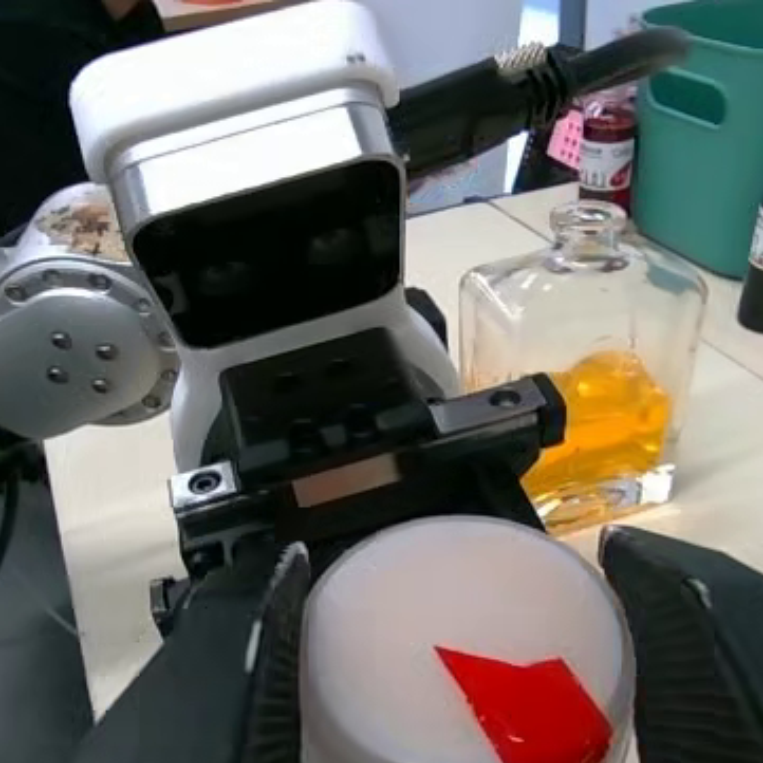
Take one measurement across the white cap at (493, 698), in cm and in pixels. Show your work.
Physical span ≈ 3.3 cm
Endpoints: (303, 698), (633, 698)
Span in the image = 633 − 303 = 330 px
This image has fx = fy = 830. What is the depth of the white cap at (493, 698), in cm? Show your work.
Depth = focal length × physical span ÷ span in the image = 830 × 3.3 ÷ 330 = 8.3 cm
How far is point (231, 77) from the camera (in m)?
0.11
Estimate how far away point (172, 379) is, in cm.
24.1
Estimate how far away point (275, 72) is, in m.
0.11
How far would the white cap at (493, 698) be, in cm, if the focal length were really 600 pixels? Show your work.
Depth = focal length × physical span ÷ span in the image = 600 × 3.3 ÷ 330 = 6.0 cm
